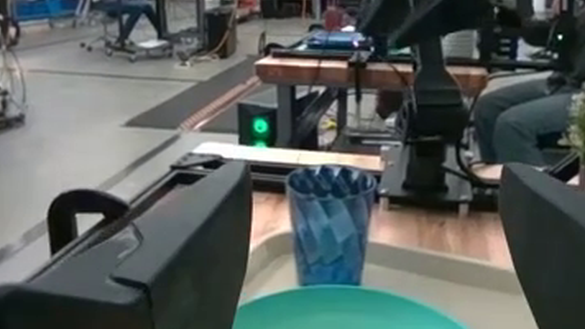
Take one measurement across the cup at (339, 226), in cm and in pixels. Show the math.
Real size ≈ 7.8 cm
Endpoints: (291, 226), (368, 226)
Size in the image = 368 - 291 = 77 px
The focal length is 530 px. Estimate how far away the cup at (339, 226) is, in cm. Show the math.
Depth = focal length × real size / size in the image = 530 × 7.8 / 77 = 53.7 cm
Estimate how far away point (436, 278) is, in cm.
57.8
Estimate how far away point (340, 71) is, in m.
1.807
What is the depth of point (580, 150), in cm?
58.5
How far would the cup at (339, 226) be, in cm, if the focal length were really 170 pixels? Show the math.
Depth = focal length × real size / size in the image = 170 × 7.8 / 77 = 17.2 cm
